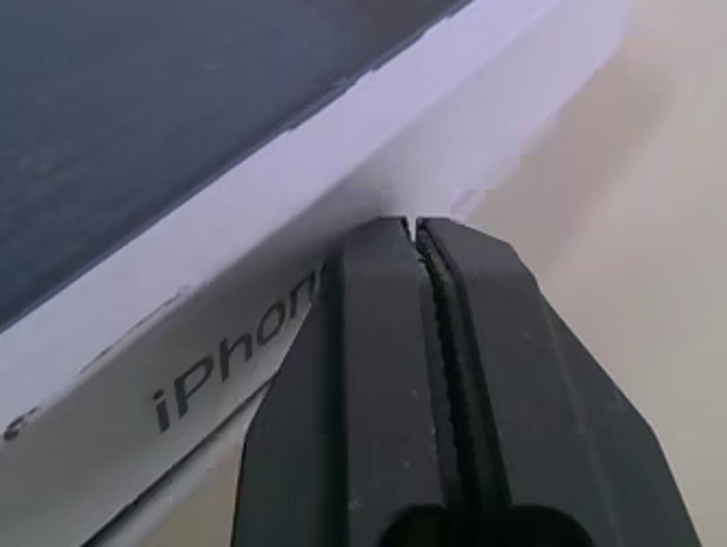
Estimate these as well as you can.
Pick the farther one: the surface at x=164, y=410 or the surface at x=497, y=81.
a. the surface at x=164, y=410
b. the surface at x=497, y=81
b
Give me the depth of the surface at x=210, y=458.
a. 190 mm
b. 342 mm
c. 616 mm
d. 106 mm
d
How far off is the surface at x=153, y=256 from whoever took this picture?
a. 284 mm
b. 152 mm
c. 81 mm
d. 43 mm
c
Say which is nearer to the lens: the surface at x=368, y=144 or the surface at x=641, y=504.
a. the surface at x=368, y=144
b. the surface at x=641, y=504
b
